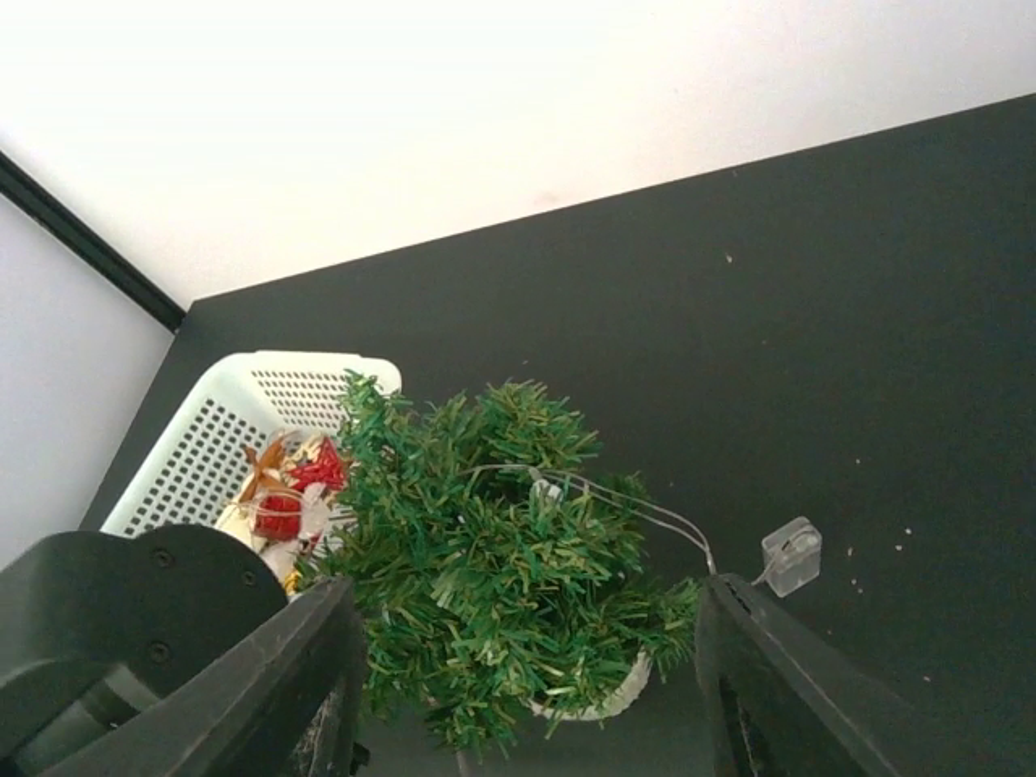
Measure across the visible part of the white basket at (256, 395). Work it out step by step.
True span ~ 27.1 cm
Edge pixels: (104, 523), (337, 354)
Span in pixels = sqrt((337 - 104)**2 + (523 - 354)**2) = 288 px
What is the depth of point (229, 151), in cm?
75.5
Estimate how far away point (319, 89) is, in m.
0.679
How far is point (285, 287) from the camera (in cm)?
91.1
